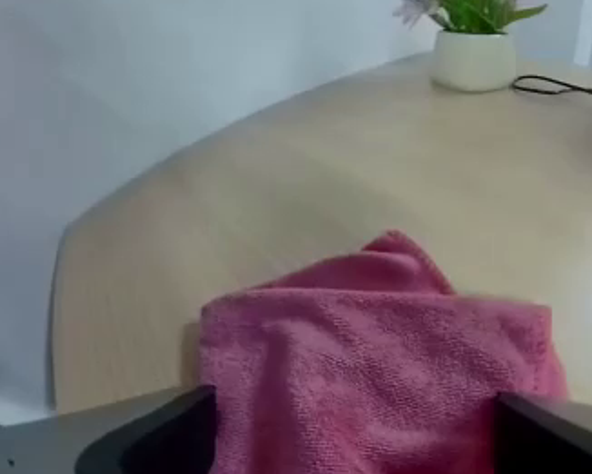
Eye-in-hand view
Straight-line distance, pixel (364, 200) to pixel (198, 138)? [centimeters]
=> 29.9 cm.
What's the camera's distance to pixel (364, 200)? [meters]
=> 0.192 m.
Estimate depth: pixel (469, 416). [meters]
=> 0.080 m.
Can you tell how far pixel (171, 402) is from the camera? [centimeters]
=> 8.2 cm.
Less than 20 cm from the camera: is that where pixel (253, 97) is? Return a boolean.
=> False
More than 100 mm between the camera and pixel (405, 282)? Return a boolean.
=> True
